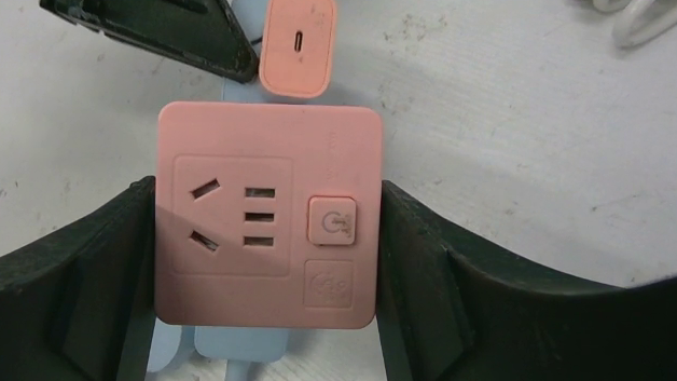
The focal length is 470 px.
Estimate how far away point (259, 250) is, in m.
0.12
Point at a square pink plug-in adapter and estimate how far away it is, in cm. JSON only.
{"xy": [267, 176], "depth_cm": 11.8}
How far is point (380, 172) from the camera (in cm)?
11.9
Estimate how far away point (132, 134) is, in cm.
33.8
